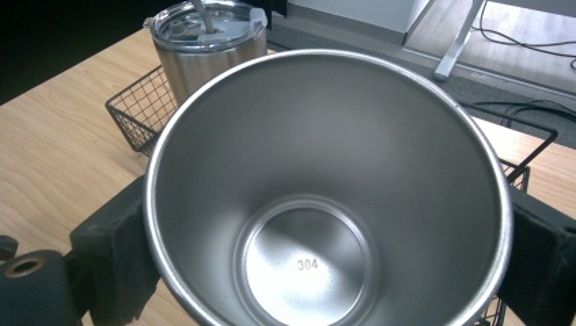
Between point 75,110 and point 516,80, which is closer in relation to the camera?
point 75,110

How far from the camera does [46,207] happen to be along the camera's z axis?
318mm

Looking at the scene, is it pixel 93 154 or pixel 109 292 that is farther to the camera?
pixel 93 154

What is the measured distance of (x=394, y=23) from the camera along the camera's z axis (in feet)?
5.401

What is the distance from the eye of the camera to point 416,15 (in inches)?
66.28

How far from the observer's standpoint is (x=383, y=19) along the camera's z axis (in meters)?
1.664

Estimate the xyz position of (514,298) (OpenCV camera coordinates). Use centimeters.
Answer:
(5.3, 3.2, 6.9)

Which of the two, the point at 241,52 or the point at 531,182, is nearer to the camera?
the point at 241,52

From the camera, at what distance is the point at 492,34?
1.746 m

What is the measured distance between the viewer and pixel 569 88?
142.6cm

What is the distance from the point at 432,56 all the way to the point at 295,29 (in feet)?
2.662

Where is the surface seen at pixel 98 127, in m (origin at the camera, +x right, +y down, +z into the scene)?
(-0.254, -0.048, 0.394)

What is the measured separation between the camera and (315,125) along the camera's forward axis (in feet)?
0.320

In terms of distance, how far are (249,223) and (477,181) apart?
73 mm

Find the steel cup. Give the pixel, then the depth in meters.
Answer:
(326,197), 0.114 meters

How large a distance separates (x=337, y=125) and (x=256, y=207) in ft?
0.138

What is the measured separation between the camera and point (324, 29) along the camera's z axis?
180.8 centimetres

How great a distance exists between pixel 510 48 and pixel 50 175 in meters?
2.120
